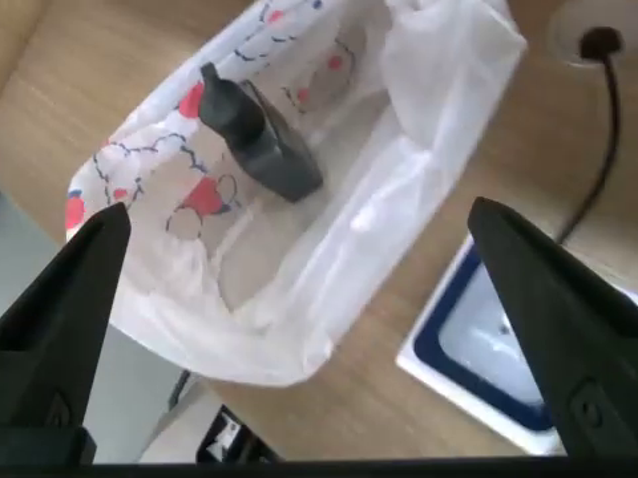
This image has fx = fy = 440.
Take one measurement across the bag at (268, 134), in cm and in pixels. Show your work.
Real span: about 19.4 cm
Edge pixels: (180, 69), (412, 240)
Span in the image = sqrt((412 - 180)^2 + (240 - 69)^2) = 288 px
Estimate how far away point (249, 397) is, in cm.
36.7
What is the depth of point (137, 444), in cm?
127.2
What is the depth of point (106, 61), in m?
0.510
